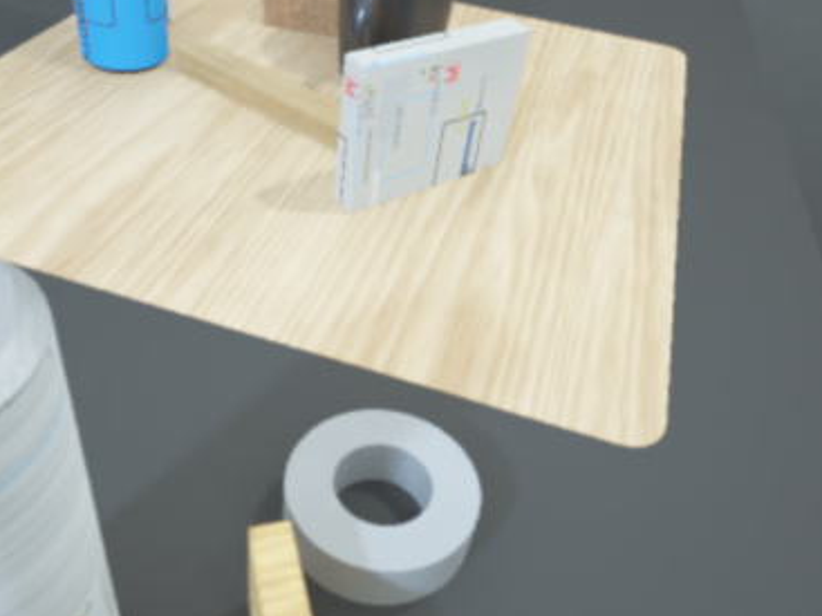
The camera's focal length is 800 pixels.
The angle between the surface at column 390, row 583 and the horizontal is 90 deg.
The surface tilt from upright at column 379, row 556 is 90 deg.
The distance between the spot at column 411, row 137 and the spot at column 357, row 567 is 8.9 in.
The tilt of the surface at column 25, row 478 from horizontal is 90 deg.
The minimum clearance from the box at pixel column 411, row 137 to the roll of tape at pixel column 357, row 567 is 5.7 in.
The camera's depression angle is 40 deg.
